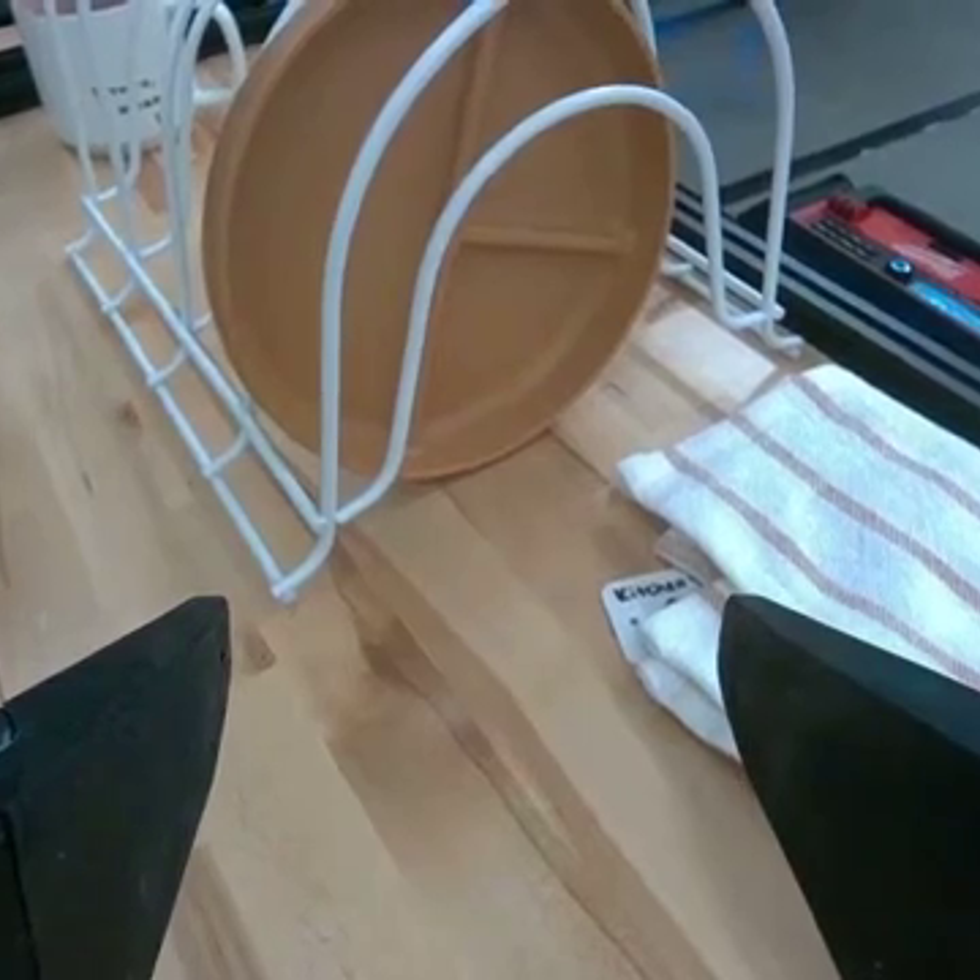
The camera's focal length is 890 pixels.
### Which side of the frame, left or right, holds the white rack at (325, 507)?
left

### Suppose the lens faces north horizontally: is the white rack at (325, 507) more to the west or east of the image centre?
west

